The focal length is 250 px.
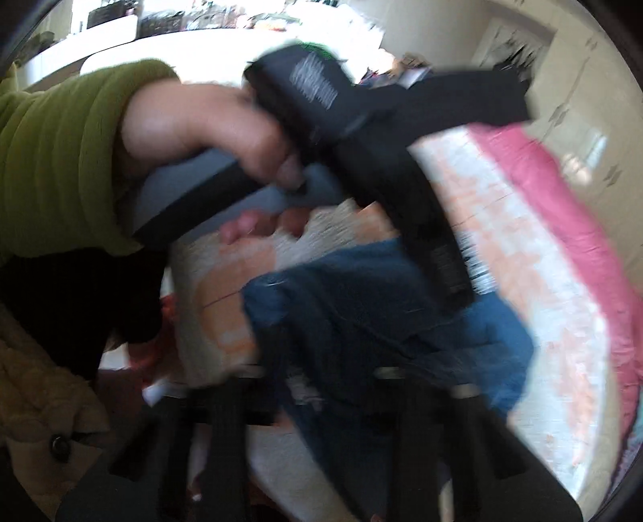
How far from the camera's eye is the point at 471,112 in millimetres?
66

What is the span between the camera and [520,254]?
0.321m

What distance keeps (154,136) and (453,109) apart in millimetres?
117

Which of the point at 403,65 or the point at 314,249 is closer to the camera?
the point at 314,249

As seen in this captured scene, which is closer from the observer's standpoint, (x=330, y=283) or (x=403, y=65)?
(x=330, y=283)

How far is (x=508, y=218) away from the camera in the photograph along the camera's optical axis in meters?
0.384

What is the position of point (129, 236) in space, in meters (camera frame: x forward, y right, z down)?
(0.105, -0.104, -0.015)

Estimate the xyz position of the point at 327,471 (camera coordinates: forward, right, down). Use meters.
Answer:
(0.107, 0.005, 0.123)

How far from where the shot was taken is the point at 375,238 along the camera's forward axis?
0.733ft

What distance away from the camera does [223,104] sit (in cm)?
7.0

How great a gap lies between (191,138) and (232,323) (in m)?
0.128

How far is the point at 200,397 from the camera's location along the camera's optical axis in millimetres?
71

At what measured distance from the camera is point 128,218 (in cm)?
9.9

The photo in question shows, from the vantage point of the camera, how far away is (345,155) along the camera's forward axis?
71 mm

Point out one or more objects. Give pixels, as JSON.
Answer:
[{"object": "pants", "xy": [494, 333]}]

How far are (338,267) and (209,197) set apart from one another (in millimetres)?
100

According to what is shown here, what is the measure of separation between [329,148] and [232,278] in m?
0.138
